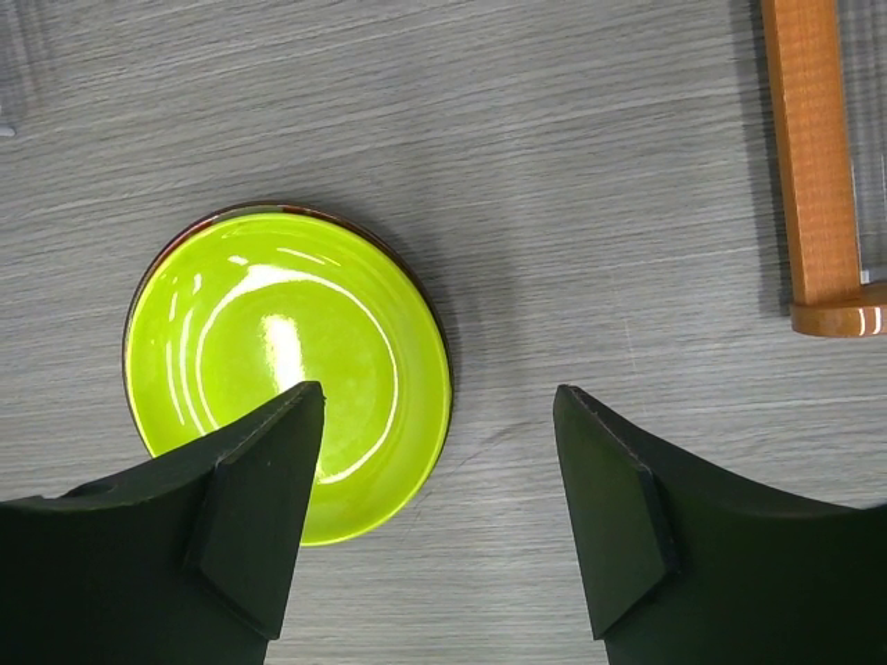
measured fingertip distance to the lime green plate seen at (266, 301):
0.13 m
